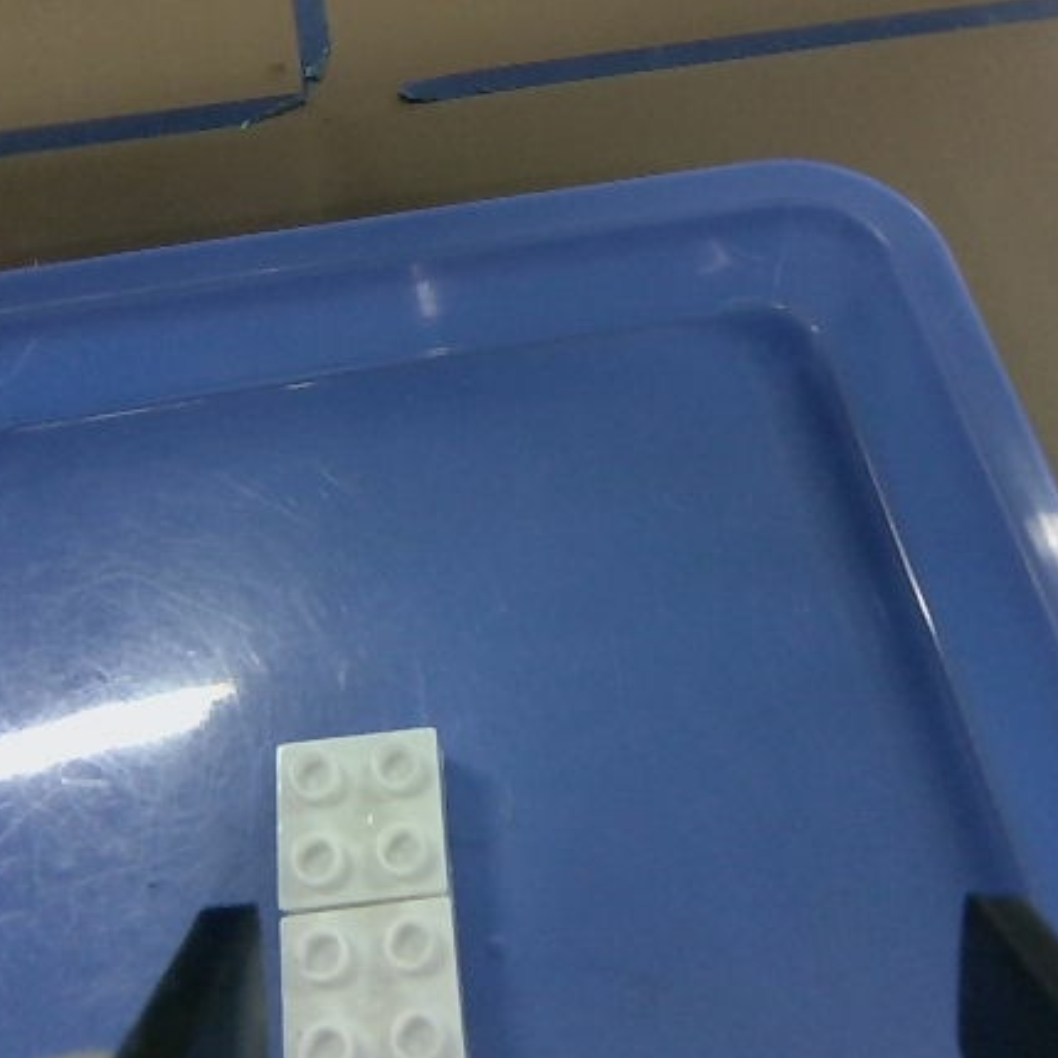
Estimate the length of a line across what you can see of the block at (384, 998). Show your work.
Real size ≈ 3.2 cm
Edges: (282, 1009), (458, 991)
Apparent size = √((458 - 282)² + (1009 - 991)²) = 177 px
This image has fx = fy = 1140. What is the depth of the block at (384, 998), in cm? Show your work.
Depth = focal length × real size / apparent size = 1140 × 3.2 / 177 = 20.6 cm
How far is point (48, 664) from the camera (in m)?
0.254
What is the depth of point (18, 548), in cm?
26.7
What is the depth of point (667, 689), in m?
0.249
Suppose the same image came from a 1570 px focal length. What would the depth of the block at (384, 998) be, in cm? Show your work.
Depth = focal length × real size / apparent size = 1570 × 3.2 / 177 = 28.4 cm
